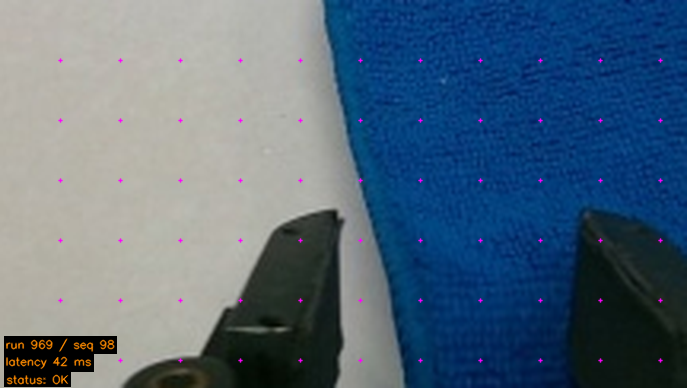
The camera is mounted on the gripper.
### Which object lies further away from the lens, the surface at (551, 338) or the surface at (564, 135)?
The surface at (564, 135).

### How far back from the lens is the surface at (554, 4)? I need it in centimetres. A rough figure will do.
15 cm.

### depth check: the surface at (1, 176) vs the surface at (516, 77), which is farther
The surface at (1, 176).

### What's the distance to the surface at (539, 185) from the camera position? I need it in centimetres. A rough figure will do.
13 cm.

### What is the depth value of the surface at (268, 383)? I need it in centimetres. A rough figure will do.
7 cm.

